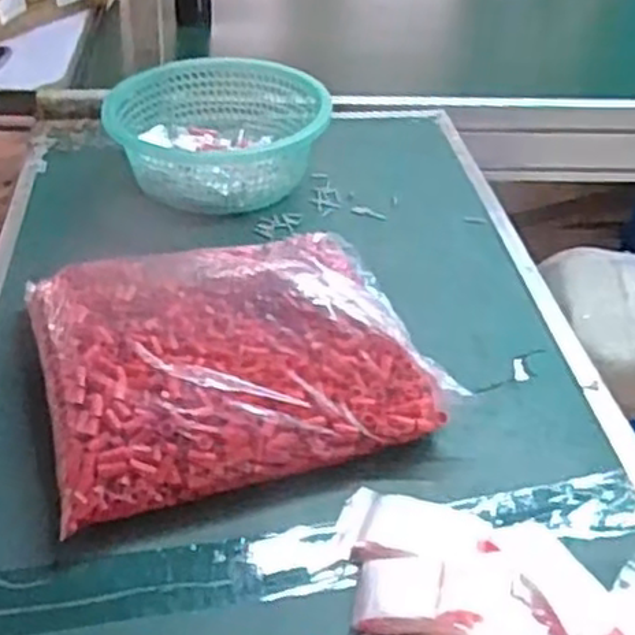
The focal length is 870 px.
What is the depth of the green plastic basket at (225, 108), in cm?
112.6
